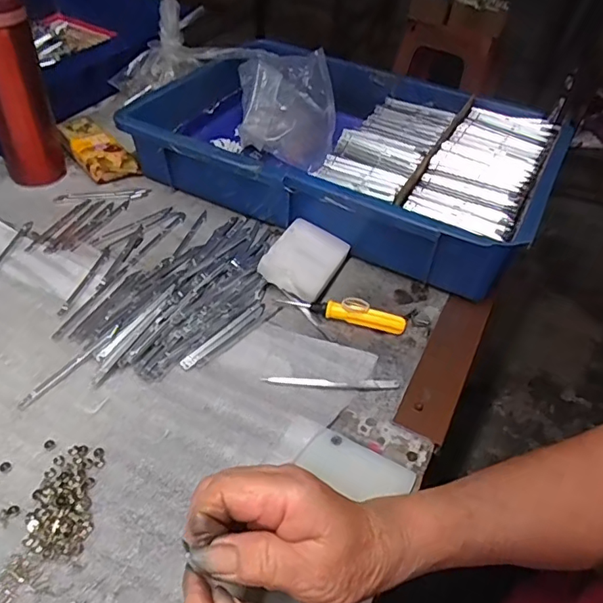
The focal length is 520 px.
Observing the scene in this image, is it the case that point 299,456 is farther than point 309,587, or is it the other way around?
point 299,456

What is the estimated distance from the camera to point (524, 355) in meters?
1.31

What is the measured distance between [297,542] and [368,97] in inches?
21.76

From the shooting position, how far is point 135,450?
35.4 centimetres

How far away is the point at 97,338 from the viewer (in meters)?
0.41

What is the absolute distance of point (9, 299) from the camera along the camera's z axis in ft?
1.45

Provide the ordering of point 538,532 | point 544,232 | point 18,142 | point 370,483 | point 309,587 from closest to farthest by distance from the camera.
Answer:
point 309,587, point 538,532, point 370,483, point 18,142, point 544,232

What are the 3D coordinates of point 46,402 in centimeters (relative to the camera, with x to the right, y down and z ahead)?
(-18.7, 7.4, 37.8)

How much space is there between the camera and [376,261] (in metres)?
0.50

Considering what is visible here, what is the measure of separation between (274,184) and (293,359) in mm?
168

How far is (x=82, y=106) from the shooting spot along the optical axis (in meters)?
0.67

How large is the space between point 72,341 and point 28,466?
0.10 metres

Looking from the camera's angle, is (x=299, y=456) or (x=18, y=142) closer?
(x=299, y=456)

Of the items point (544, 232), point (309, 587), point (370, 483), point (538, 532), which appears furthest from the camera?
point (544, 232)

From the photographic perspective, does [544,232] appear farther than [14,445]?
Yes

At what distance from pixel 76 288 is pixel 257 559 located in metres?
0.32

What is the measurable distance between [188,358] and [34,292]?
0.517 ft

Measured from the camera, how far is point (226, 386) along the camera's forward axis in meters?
0.39

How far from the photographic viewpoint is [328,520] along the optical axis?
9.42 inches

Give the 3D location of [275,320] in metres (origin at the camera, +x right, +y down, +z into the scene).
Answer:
(-0.023, 0.017, 0.450)

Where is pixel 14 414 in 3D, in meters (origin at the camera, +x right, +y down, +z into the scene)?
(-0.206, 0.081, 0.370)

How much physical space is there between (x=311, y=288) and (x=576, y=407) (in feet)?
2.92

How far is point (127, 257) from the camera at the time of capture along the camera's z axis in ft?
1.61
